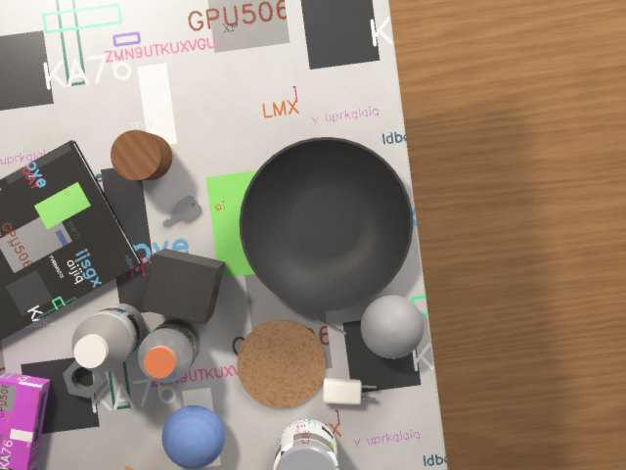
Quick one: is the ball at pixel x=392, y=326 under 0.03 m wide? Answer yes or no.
No.
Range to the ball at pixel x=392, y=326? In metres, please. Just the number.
1.101
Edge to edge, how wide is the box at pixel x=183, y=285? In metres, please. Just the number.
0.072
